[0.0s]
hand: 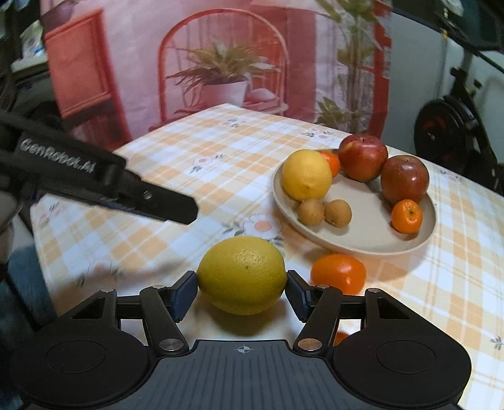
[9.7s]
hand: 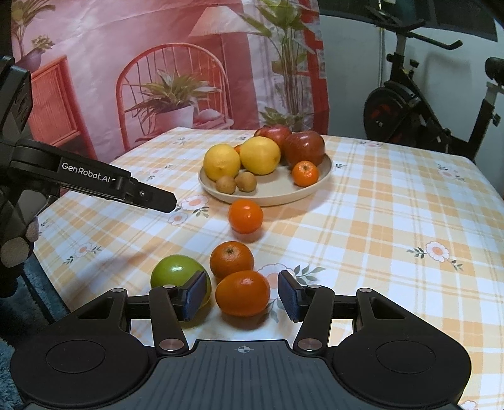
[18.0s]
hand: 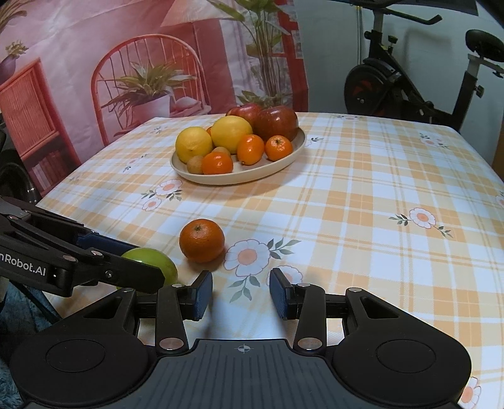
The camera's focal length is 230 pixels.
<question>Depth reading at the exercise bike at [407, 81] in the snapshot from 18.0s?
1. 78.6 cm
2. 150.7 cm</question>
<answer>1.</answer>
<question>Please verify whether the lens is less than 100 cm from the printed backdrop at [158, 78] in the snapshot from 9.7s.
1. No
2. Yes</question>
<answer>2.</answer>
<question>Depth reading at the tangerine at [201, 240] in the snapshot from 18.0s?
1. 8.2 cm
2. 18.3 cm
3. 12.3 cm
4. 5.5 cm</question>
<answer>2.</answer>
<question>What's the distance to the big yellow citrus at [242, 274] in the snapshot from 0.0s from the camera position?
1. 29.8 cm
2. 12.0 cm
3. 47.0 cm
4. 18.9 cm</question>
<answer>2.</answer>
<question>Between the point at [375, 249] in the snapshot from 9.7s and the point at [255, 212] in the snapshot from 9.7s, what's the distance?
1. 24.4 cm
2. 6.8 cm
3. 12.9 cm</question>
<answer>3.</answer>
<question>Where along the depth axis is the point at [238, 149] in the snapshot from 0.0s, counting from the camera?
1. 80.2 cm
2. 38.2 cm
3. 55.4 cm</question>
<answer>2.</answer>
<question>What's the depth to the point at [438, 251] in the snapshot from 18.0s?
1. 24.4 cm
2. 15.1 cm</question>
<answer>2.</answer>
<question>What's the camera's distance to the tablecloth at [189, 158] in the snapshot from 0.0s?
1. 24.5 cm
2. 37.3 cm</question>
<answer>2.</answer>
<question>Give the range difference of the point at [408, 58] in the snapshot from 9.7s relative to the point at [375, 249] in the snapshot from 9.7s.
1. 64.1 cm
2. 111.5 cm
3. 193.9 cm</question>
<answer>1.</answer>
